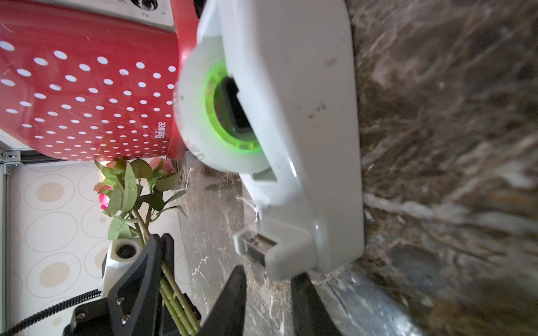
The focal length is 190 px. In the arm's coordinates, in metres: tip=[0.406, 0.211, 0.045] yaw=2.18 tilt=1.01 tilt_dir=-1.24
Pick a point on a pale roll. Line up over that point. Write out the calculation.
Pale roll: at (201, 122)
Where the gripper would land: (315, 251)
Offset right in the image ≈ -0.007 m
Offset up in the image ≈ 0.070 m
Image right, in the arm's axes = (cos(yaw), sin(yaw)) = (cos(2.18), sin(2.18)) = (-0.572, 0.820)
Image up, in the arm's axes = (-sin(yaw), cos(yaw)) = (-0.820, -0.572)
Move = offset right · image right + offset up · image up = -0.007 · (-0.572, 0.820) + 0.070 · (-0.820, -0.572) = (-0.053, -0.046) m
Goal = tip + move = (0.406, 0.211) + (-0.053, -0.046) = (0.353, 0.165) m
Length of the move = √((-0.053)² + (-0.046)²) = 0.070 m
Lined up before moving (within 0.02 m)? 0.070 ≥ 0.02, so no
